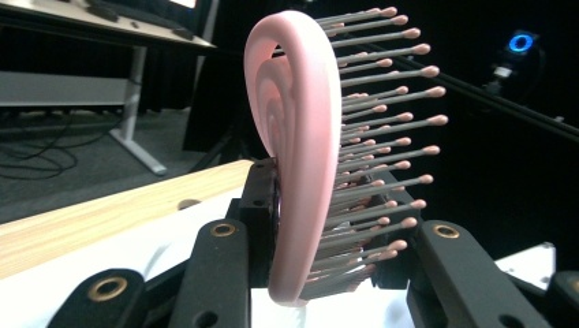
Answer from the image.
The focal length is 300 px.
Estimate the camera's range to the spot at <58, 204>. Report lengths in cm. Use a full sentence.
The spot at <58, 204> lies at roughly 124.1 centimetres from the camera.

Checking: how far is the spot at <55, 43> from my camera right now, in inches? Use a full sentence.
Looking through the camera, the spot at <55, 43> is about 55.6 inches away.

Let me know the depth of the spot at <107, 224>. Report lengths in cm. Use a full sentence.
The spot at <107, 224> lies at roughly 40.2 centimetres from the camera.

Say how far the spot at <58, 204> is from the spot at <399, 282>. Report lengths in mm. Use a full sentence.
The vector from the spot at <58, 204> to the spot at <399, 282> has a length of 1543 millimetres.

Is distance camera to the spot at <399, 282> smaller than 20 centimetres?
yes

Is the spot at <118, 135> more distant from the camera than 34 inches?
yes

